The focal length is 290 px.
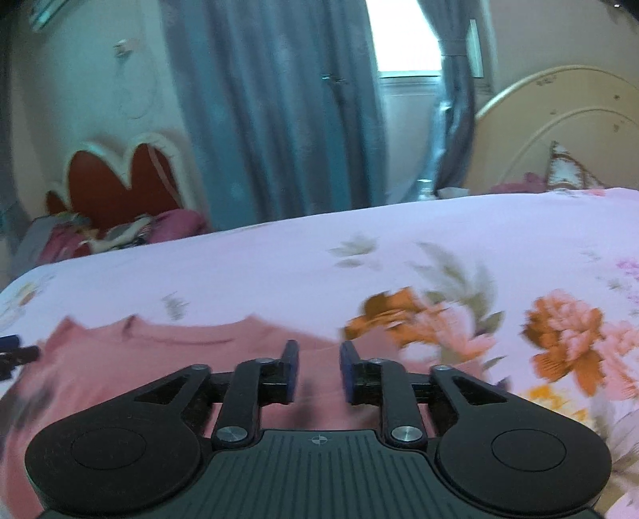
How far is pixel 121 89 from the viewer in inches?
41.55

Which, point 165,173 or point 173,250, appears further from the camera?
point 165,173

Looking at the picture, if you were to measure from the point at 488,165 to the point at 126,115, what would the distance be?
172.6 centimetres

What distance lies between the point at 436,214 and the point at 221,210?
111.8 centimetres

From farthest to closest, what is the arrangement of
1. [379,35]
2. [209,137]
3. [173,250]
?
[209,137] → [379,35] → [173,250]

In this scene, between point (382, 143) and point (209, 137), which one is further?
point (209, 137)

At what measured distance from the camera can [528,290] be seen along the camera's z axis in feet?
0.759

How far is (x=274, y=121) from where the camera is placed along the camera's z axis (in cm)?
106.5

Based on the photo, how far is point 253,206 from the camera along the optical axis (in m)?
1.248

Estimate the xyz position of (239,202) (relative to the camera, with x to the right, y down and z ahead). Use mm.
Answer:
(-340, -318, 1250)

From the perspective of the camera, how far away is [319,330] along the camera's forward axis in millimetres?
253

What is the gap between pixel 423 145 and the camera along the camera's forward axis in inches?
42.43

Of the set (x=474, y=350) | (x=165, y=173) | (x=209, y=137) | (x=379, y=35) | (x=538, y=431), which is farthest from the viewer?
(x=165, y=173)

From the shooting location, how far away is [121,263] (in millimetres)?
457

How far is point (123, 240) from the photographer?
1.186 meters

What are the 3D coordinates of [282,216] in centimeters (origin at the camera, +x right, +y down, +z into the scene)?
(-15.0, -25.5, 127.7)

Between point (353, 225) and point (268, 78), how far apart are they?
935mm

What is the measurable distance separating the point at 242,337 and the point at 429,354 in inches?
6.27

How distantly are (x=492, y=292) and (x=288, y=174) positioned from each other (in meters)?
1.079

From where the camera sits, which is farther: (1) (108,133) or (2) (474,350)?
(1) (108,133)

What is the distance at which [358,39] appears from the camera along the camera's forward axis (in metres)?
0.781

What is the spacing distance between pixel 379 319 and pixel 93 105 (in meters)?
1.839

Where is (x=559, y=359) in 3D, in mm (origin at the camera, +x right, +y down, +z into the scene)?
(189, 66, 167)
